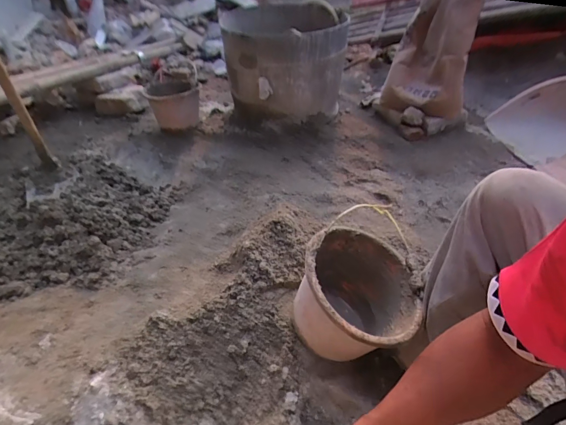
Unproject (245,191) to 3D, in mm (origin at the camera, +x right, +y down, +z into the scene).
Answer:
(-139, -79, 1240)

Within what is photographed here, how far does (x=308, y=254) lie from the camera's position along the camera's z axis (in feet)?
2.138

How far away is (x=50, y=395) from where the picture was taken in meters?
0.675

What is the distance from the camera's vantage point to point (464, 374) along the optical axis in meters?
0.371

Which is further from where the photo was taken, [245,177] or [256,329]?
[245,177]

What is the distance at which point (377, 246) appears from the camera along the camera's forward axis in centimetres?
78.1

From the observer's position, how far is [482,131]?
4.766ft

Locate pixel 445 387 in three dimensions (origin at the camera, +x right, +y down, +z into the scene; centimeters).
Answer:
(18.4, 19.9, 37.7)

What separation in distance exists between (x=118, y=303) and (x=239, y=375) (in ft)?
1.242

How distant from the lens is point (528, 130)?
1.398 metres

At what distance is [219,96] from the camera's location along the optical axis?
220.5 centimetres

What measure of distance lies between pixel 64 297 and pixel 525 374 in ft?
3.210

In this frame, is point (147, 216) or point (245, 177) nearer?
point (147, 216)

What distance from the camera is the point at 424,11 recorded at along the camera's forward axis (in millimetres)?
1338

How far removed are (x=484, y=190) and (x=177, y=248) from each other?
819 millimetres

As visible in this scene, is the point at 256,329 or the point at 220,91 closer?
the point at 256,329

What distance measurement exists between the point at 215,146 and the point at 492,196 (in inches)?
50.01

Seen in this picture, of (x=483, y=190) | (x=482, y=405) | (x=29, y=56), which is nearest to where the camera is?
(x=482, y=405)

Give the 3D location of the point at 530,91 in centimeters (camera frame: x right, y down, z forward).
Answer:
(105.1, -51.3, 140.5)

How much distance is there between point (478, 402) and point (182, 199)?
3.651ft

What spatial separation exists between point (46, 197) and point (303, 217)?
0.903 meters

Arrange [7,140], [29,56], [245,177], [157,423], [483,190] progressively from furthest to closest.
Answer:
[29,56] → [7,140] → [245,177] → [157,423] → [483,190]

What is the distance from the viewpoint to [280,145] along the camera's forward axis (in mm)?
1495
